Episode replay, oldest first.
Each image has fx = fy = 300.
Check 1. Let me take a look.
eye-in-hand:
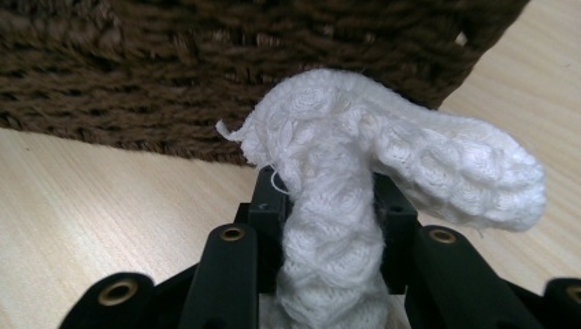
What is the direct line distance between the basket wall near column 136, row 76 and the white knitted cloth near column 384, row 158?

81 mm.

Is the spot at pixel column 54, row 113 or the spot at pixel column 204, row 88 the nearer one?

The spot at pixel column 204, row 88.

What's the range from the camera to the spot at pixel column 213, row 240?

67 mm.

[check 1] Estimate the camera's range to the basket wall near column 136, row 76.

95 mm.

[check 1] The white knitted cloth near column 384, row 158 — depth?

81 mm.

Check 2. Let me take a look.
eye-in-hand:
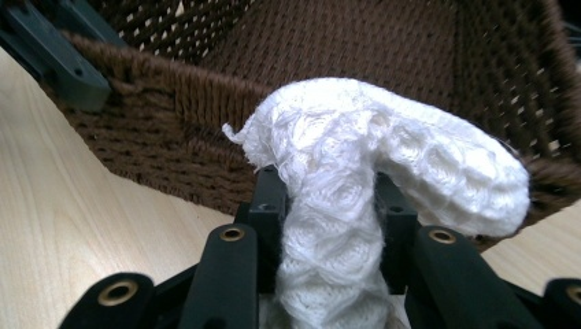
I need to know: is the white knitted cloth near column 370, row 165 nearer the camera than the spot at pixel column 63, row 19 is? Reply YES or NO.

YES.

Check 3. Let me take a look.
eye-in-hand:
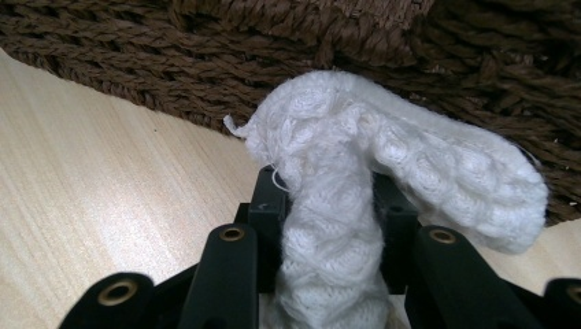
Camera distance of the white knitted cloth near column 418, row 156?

77 mm.

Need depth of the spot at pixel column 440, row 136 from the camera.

78 mm.

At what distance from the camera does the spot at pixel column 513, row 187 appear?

77 mm.

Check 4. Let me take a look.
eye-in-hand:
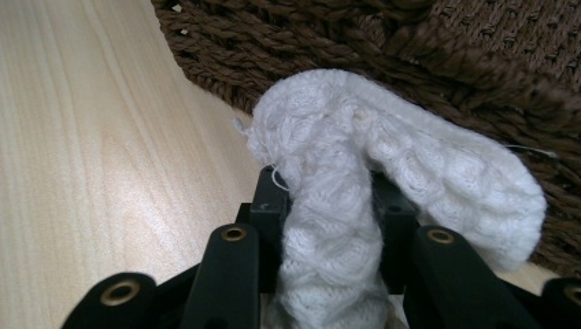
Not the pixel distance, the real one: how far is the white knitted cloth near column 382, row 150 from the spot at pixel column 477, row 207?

29 mm.

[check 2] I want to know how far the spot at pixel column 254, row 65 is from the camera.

305 mm.

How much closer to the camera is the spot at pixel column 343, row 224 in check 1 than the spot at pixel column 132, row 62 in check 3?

38 mm.

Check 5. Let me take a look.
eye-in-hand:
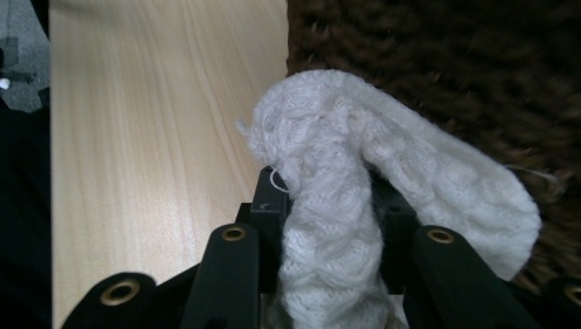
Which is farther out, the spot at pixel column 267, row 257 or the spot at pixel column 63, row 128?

The spot at pixel column 63, row 128.

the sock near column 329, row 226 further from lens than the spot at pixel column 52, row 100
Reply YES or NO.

NO.

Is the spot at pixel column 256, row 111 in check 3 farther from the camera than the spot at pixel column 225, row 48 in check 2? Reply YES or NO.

NO.

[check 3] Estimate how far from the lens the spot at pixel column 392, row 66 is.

73 mm.

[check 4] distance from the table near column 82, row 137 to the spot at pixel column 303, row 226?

114 mm.

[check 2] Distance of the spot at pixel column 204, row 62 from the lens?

300 mm.

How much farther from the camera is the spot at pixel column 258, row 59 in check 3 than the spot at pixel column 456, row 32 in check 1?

24 mm.

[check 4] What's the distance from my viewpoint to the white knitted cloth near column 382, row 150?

80 mm.

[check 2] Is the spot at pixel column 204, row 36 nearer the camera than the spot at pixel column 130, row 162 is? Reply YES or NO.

NO.

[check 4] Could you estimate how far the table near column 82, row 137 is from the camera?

130 mm.

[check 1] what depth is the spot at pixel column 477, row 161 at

78 mm.

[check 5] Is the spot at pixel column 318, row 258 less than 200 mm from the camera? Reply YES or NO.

YES.

